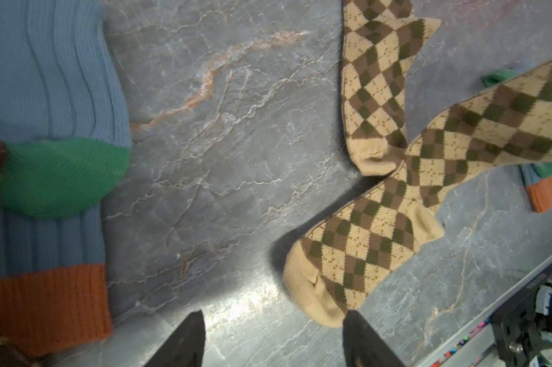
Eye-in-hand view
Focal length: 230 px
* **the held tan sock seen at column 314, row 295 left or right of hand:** right
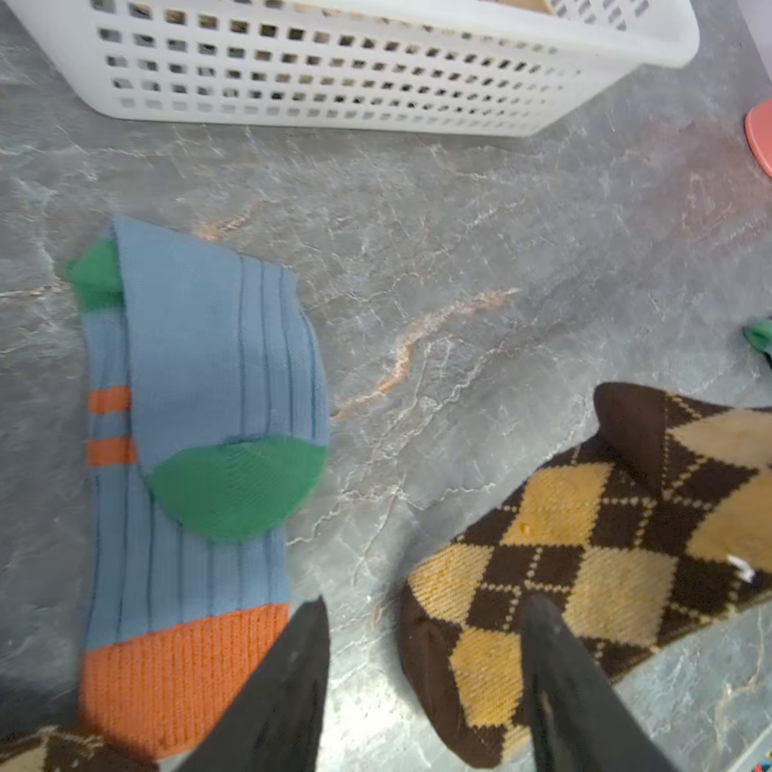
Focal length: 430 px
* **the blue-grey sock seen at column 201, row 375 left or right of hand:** left
